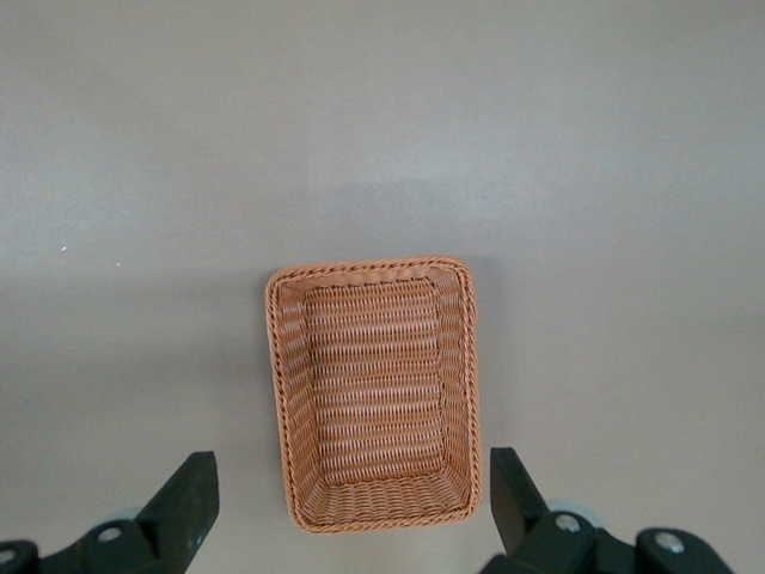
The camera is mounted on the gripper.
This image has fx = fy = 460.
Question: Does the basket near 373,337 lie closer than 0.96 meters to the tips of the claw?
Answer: Yes.

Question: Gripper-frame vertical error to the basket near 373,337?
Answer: Down 0.055 meters.

